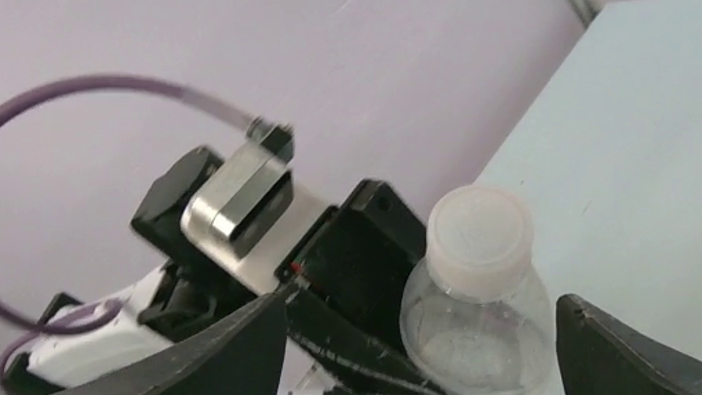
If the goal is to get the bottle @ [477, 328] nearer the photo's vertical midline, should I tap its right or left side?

right

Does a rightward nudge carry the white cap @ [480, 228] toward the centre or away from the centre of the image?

away from the centre

